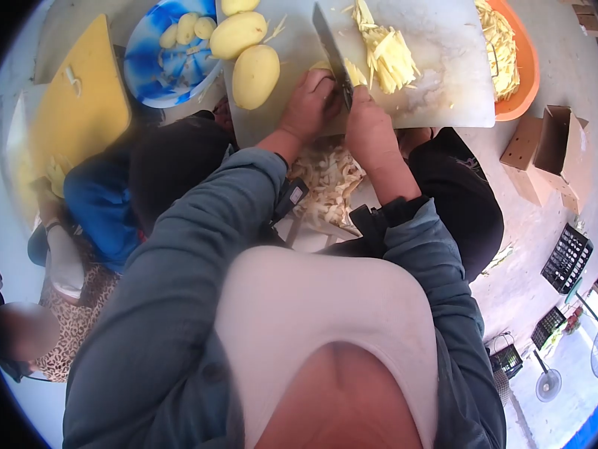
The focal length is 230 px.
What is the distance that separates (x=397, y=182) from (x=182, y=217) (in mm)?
239

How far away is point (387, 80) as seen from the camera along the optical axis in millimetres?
319

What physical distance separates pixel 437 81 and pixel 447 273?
0.36 m

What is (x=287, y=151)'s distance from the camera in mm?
319

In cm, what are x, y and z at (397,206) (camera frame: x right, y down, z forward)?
(12.3, -2.2, 26.7)

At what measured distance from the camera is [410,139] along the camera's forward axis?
58.1cm

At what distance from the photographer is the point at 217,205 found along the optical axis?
0.709ft

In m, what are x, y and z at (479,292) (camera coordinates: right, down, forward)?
(1.002, 0.394, 0.957)

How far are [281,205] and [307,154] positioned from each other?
0.32m

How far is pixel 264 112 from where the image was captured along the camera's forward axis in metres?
0.37

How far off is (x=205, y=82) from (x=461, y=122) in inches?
23.68

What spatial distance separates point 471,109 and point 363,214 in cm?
34.6

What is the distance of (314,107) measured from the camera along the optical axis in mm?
308

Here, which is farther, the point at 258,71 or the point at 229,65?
the point at 229,65

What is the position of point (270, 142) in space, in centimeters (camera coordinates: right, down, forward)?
(-4.3, -12.0, 32.1)

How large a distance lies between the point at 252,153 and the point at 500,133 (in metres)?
0.93

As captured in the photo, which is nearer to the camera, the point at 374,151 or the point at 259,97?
the point at 374,151

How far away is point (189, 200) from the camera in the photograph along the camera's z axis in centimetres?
20.2

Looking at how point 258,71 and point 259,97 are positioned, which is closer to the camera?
point 258,71

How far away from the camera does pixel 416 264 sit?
25.7cm

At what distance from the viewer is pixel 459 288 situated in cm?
22.8
